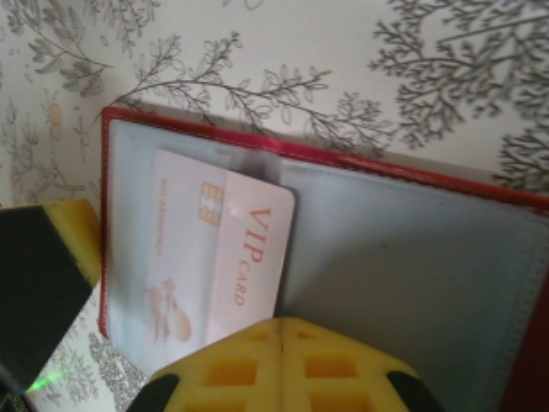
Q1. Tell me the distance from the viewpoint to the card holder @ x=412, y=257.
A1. 7.7 centimeters.

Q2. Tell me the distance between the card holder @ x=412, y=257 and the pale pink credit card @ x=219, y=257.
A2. 6.0 centimeters.

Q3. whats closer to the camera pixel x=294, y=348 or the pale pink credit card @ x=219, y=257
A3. Pixel x=294, y=348.

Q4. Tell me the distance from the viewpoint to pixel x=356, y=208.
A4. 8.3 centimeters.

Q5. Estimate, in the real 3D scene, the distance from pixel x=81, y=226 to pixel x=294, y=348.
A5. 9.6 centimeters.

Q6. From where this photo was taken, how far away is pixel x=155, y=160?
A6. 12.2 centimeters.

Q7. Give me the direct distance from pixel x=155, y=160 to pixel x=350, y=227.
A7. 7.6 centimeters.

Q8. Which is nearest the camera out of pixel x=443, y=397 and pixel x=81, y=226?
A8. Pixel x=443, y=397.

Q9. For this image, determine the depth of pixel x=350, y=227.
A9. 8.5 centimeters.

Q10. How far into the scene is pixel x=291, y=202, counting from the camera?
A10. 9.2 centimeters.

